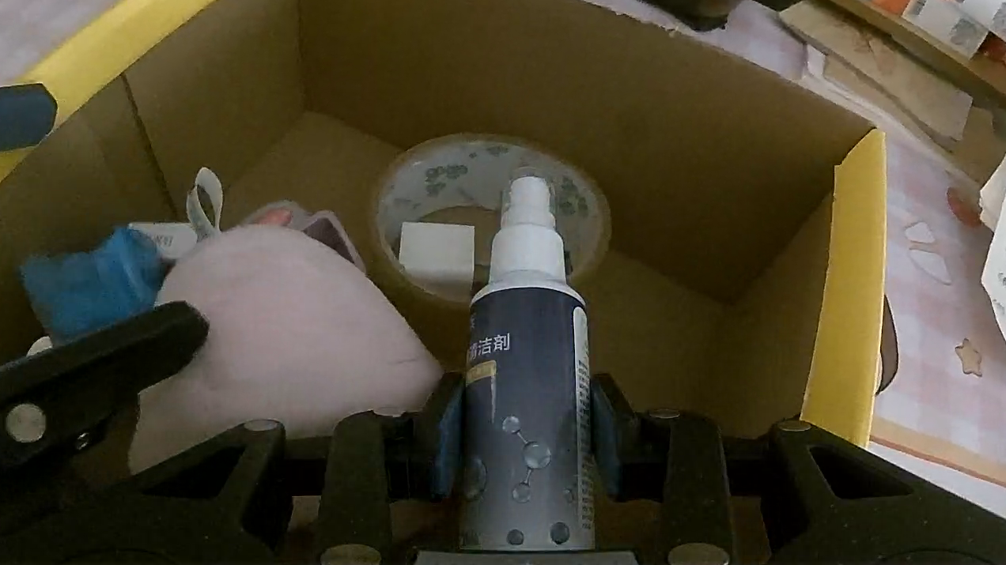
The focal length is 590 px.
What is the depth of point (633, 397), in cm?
22.6
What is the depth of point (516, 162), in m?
0.238
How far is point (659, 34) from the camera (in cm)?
17.7
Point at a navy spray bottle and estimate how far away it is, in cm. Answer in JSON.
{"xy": [524, 393], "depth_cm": 12.1}
